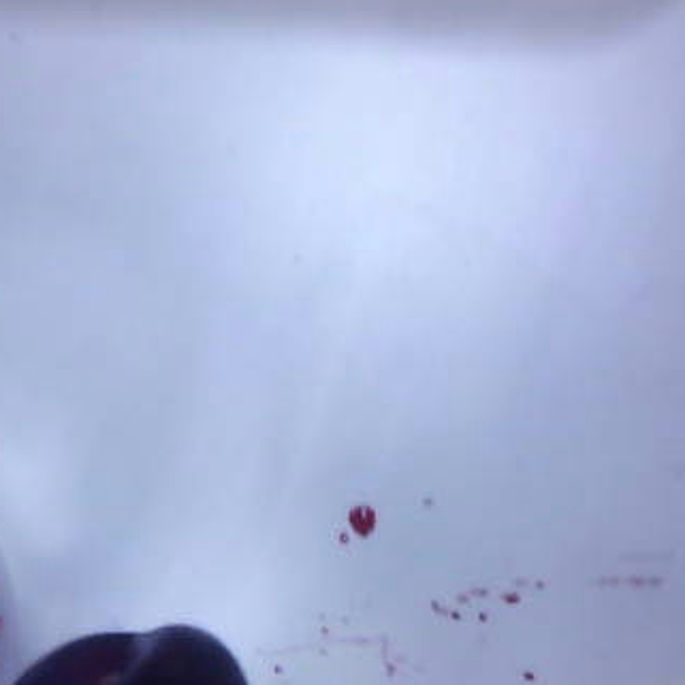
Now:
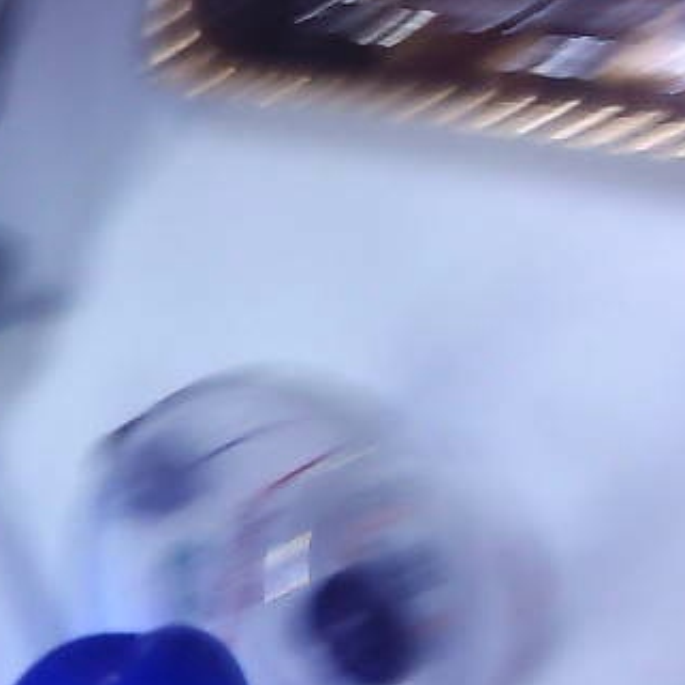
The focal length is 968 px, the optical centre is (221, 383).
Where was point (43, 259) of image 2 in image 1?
out of view
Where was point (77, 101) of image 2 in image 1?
out of view
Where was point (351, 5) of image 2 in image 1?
out of view
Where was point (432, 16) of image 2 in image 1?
out of view
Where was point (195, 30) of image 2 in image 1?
out of view
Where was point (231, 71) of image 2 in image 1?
out of view
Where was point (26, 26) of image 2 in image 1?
out of view
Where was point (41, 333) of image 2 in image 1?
out of view
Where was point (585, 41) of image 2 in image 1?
out of view
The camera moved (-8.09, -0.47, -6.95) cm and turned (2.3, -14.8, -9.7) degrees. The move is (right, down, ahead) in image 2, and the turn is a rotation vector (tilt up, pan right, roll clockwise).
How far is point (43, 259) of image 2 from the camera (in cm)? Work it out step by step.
Match in image 1: out of view, so can't triangulate
Depth ≈ 33.1 cm
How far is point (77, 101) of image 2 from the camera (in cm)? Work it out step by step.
Match in image 1: out of view, so can't triangulate
Depth ≈ 33.4 cm
